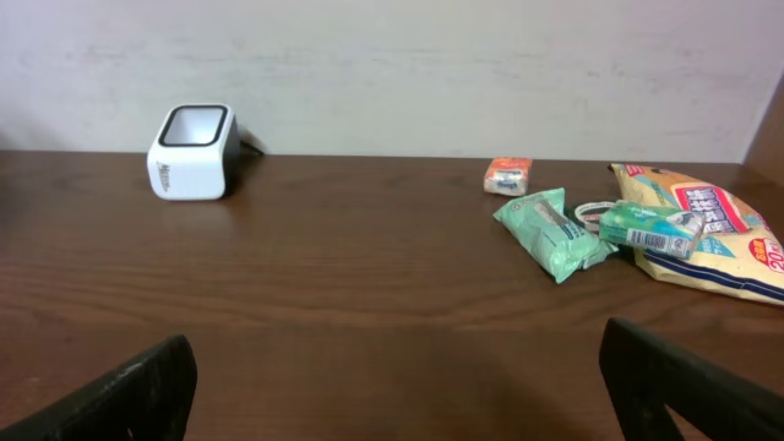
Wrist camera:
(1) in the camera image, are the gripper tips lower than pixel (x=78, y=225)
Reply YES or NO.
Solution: YES
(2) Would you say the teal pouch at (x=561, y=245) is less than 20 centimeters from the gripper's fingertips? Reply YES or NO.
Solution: NO
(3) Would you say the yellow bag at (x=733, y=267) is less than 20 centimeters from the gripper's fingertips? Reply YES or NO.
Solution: NO
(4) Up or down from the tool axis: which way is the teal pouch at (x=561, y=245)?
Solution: down
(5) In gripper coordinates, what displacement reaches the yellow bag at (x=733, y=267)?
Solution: right 30.0 centimeters / down 11.1 centimeters / forward 22.6 centimeters
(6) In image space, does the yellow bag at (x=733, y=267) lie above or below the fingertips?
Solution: above
